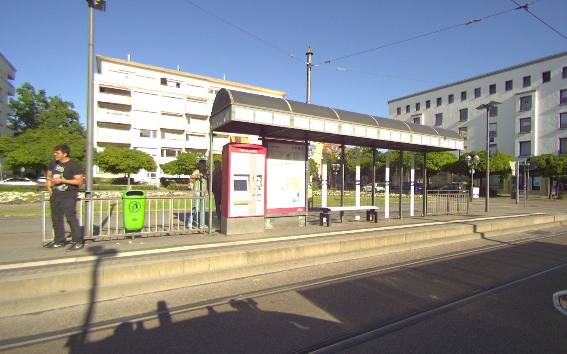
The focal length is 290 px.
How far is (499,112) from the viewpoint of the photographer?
1708 inches

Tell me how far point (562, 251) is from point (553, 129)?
43579 mm

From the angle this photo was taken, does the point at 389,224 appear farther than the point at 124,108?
No

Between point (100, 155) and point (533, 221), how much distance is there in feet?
110

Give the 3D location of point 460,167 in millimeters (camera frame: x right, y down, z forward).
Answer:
(22611, -1430, 37618)

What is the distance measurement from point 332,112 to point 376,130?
1381mm

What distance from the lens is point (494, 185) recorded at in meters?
44.1

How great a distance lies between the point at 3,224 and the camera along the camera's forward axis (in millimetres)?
7988

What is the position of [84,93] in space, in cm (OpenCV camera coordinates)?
(-370, -152, 535)

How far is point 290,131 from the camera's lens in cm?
765

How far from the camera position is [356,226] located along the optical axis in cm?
734

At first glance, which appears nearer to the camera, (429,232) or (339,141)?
(429,232)

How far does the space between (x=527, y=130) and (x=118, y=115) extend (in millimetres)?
57923

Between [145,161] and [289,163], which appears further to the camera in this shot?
[145,161]

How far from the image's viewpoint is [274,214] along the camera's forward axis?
7.34 metres

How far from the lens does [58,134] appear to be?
2798 centimetres

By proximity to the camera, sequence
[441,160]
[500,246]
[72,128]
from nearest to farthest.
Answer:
[500,246] → [441,160] → [72,128]

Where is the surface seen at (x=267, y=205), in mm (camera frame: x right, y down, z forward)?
(-451, 637, 7218)

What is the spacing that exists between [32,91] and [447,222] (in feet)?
258

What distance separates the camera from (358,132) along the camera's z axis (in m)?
7.05

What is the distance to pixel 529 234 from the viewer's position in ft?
27.6

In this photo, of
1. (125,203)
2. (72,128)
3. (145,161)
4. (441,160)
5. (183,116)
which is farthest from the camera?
(72,128)

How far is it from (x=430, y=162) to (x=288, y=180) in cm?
3811
